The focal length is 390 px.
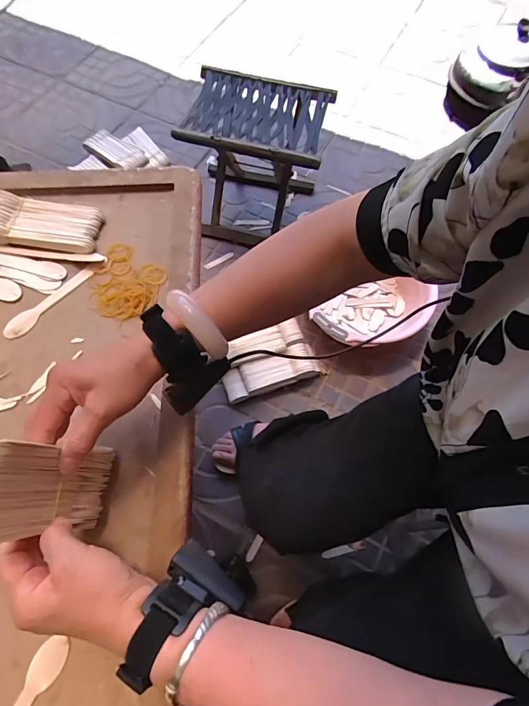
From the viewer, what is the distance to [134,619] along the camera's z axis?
0.270m

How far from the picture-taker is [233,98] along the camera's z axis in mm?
835

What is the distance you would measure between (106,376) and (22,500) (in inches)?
4.35

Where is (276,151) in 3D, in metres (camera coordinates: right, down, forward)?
(0.023, -0.397, 0.769)

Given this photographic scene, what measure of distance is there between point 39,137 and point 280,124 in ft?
2.836

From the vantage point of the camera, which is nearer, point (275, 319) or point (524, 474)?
point (524, 474)

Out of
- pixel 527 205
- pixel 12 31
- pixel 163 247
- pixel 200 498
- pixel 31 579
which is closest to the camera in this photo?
pixel 527 205

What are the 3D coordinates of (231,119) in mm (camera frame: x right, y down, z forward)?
(-70, -495, 827)

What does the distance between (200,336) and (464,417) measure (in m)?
0.224

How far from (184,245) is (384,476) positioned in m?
0.375

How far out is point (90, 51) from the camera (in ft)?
4.367

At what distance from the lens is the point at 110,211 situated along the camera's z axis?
21.98 inches

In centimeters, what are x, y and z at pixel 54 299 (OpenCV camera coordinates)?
(-27.0, -6.8, 50.4)

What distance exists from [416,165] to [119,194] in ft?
1.436

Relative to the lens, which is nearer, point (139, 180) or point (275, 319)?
point (275, 319)

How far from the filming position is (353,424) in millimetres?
443

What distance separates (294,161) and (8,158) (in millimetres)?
949

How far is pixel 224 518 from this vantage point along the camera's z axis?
2.636ft

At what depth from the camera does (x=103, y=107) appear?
1267 mm

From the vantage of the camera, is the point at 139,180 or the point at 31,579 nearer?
the point at 31,579

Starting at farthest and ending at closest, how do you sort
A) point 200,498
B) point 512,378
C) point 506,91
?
point 506,91 → point 200,498 → point 512,378

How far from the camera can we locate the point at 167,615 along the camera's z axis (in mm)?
273

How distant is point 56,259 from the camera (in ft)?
1.715
